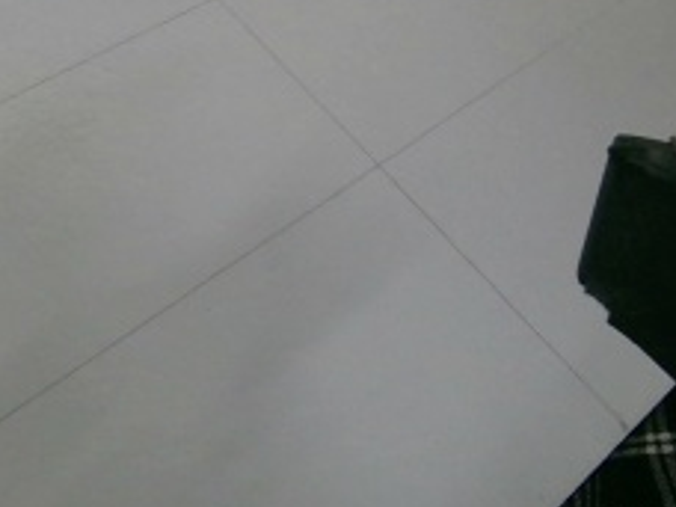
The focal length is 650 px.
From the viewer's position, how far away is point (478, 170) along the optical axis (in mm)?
234

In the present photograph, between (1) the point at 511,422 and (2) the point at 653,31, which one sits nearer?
(1) the point at 511,422

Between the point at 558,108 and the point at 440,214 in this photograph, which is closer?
the point at 440,214

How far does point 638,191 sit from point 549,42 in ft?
0.65

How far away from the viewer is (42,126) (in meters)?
0.20

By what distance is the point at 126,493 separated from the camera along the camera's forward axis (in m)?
0.16

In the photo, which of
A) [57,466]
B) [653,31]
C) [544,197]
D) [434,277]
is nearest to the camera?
[57,466]

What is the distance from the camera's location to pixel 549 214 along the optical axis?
233 millimetres

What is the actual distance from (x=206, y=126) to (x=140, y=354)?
0.08 m

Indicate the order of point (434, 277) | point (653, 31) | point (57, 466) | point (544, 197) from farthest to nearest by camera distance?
point (653, 31) → point (544, 197) → point (434, 277) → point (57, 466)

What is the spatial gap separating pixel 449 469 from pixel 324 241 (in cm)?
7.5

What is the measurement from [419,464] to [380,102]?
12.3 centimetres

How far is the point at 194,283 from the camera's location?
0.19m

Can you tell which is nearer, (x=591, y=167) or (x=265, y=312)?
(x=265, y=312)

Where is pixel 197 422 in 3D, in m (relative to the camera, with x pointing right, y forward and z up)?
(-0.039, 0.176, -0.047)

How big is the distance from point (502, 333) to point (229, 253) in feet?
0.29

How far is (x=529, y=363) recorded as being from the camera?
208 mm

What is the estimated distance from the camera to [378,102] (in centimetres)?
23.6

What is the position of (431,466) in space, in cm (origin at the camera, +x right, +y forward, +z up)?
(2.5, 18.8, -5.9)

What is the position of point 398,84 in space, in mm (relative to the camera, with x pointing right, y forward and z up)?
(22, 242, 62)

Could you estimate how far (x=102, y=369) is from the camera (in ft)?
0.57

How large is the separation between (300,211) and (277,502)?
88 millimetres

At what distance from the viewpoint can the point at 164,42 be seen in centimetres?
22.6
